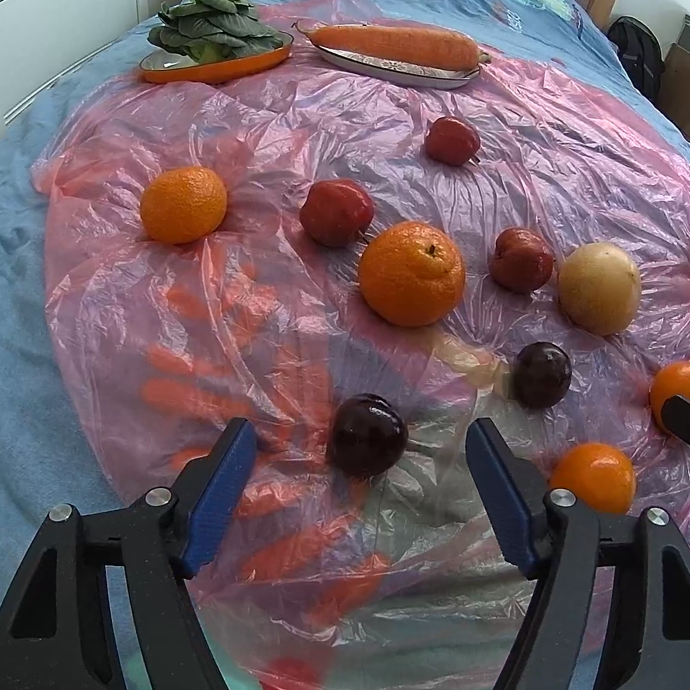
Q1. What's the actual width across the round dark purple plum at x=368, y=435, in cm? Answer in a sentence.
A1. The estimated width of the round dark purple plum at x=368, y=435 is 2.5 centimeters.

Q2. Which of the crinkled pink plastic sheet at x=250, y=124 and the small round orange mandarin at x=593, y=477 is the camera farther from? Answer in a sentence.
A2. As for the crinkled pink plastic sheet at x=250, y=124 and the small round orange mandarin at x=593, y=477, the farther away is the crinkled pink plastic sheet.

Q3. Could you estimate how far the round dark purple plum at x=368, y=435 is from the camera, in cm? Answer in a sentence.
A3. In this image, the depth of the round dark purple plum at x=368, y=435 is roughly 11.2 centimeters.

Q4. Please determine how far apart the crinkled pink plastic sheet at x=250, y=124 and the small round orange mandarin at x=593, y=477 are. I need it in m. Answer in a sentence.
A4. From the crinkled pink plastic sheet at x=250, y=124 to the small round orange mandarin at x=593, y=477 it is 0.261 meters.

